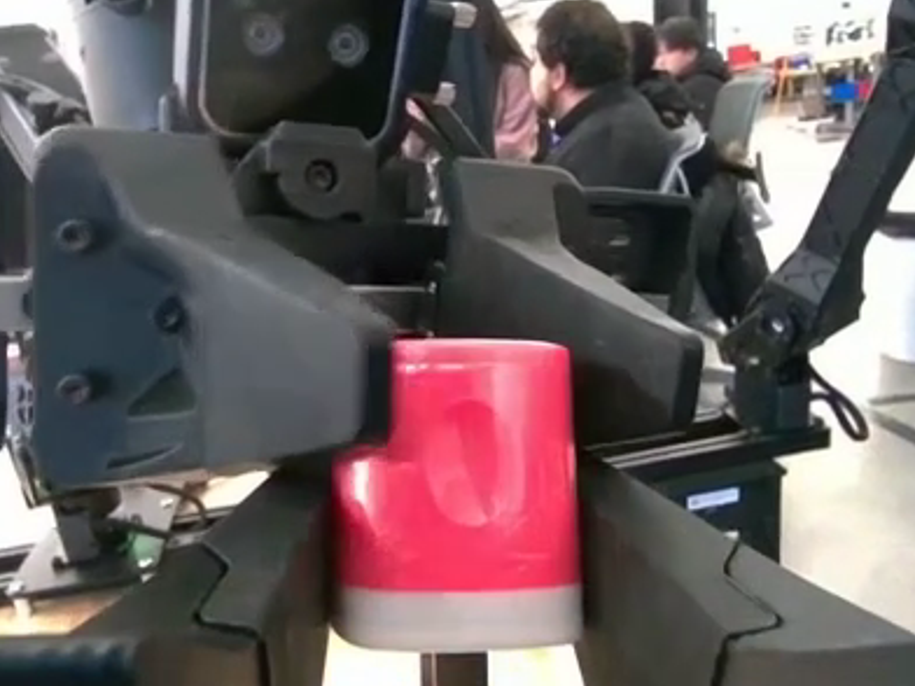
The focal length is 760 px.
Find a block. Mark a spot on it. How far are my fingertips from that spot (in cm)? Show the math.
Where the fingertips would meet: pixel (444, 498), depth ≈ 11.0 cm
Block: pixel (456, 495), depth ≈ 8.2 cm
Forward = object depth − fingertip depth = 8.2 − 11.0 = -2.8 cm
Right of the fingertips ≈ -0.1 cm
Down from the fingertips ≈ -0.5 cm
Straight-line distance = √(forward² + right² + down²) = √((-2.8)² + (-0.1)² + (-0.5)²) = 2.8 cm
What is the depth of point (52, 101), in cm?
36.4
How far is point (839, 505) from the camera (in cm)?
215.7
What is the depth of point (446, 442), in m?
0.083
